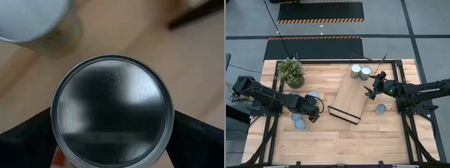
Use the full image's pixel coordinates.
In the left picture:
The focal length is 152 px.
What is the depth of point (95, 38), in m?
0.191
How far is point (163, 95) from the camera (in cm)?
7.6
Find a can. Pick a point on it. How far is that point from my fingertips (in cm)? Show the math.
Where the fingertips would meet: at (111, 111), depth ~ 11.0 cm
Can: at (113, 111), depth ~ 7.5 cm
Ahead = object depth - fingertip depth = 7.5 - 11.0 = -3.5 cm
Right of the fingertips ~ -0.2 cm
Down from the fingertips ~ -0.6 cm
Distance = sqrt(ahead**2 + right**2 + down**2) = sqrt((-3.5)**2 + (-0.2)**2 + (-0.6)**2) = 3.6 cm
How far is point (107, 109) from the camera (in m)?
0.076
